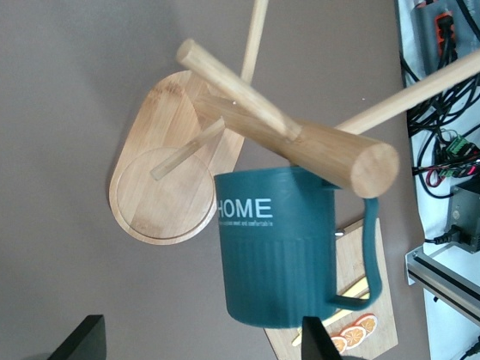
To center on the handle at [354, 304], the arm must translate right.
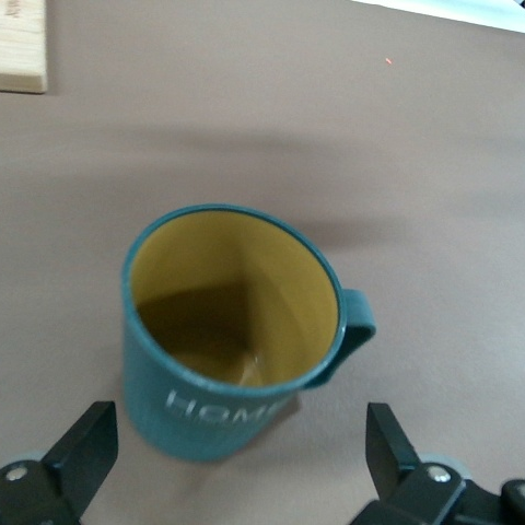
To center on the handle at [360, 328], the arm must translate right.
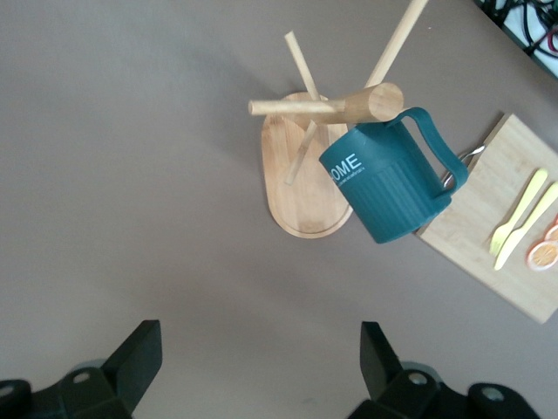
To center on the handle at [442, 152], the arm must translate right.
